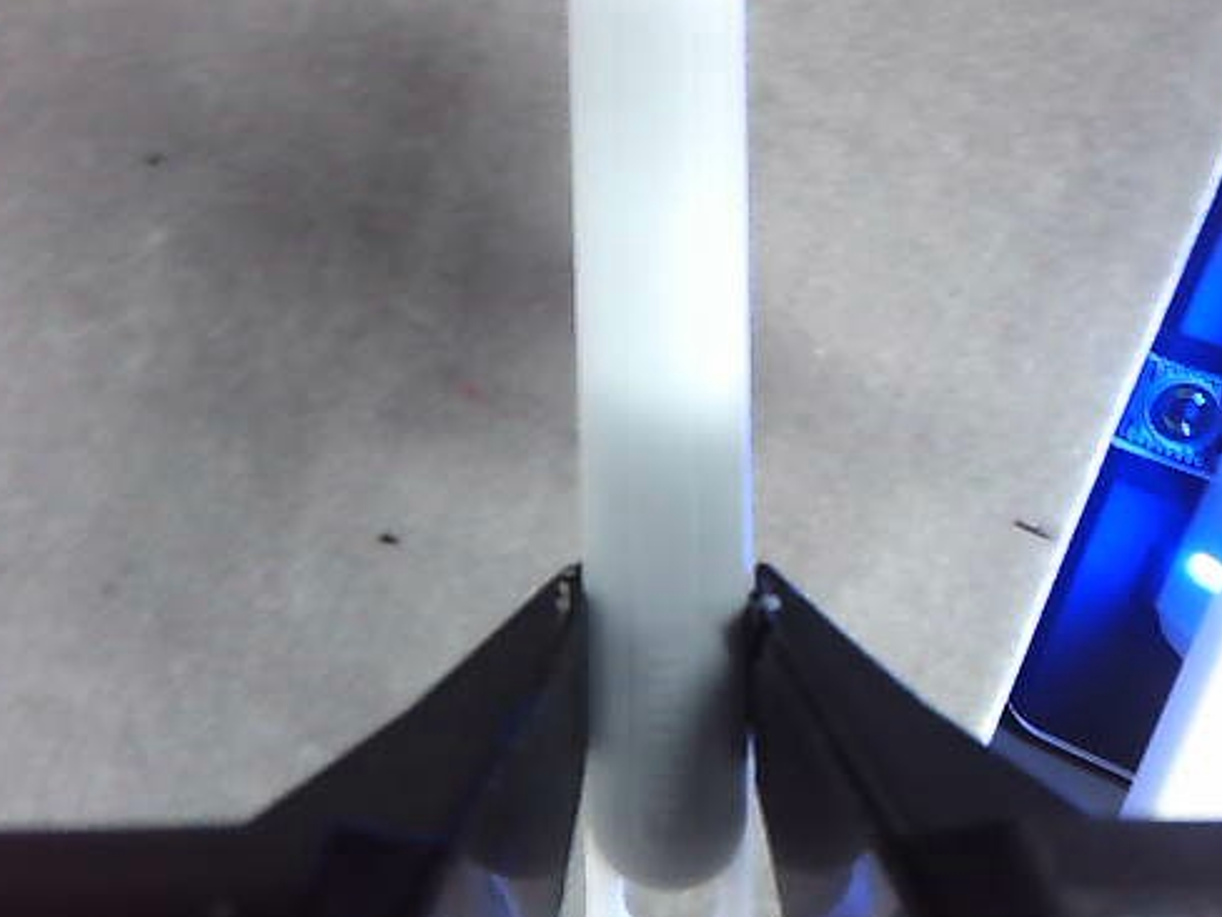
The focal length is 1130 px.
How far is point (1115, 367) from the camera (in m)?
0.261
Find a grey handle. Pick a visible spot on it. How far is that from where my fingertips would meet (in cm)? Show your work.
Where the fingertips would meet: pixel (666, 604), depth ≈ 13.3 cm
Grey handle: pixel (654, 349), depth ≈ 11.3 cm
Ahead = object depth - fingertip depth = 11.3 - 13.3 = -2.0 cm
Right of the fingertips ≈ -0.1 cm
Down from the fingertips ≈ -2.9 cm
Distance = √(ahead² + right² + down²) = √((-2.0)² + (-0.1)² + (-2.9)²) = 3.5 cm
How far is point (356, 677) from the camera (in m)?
0.289
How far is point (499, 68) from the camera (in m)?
0.289
